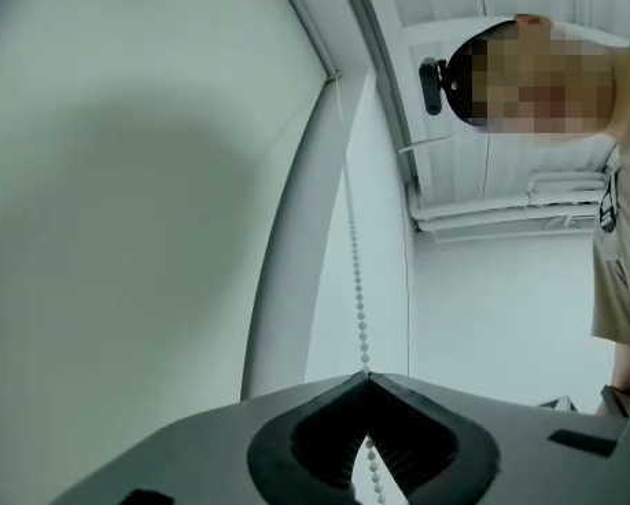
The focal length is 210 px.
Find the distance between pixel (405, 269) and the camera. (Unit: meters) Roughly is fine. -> Roughly 0.96 meters.
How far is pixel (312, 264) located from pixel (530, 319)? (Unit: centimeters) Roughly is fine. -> 187 centimeters or so.
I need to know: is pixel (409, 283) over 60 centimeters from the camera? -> Yep.
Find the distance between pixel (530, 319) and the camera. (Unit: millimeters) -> Depth: 1021 millimeters.
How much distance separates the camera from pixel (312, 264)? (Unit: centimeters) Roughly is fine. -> Approximately 30 centimeters.
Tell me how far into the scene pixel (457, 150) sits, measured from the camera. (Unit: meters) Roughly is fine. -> Close to 1.34 meters.
